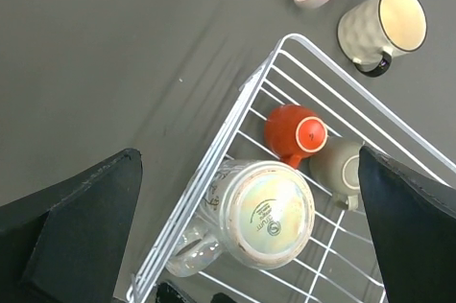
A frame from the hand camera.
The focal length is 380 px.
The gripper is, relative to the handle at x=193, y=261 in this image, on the right.
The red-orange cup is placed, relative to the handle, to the right in this shot.
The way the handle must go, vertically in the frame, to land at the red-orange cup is up.
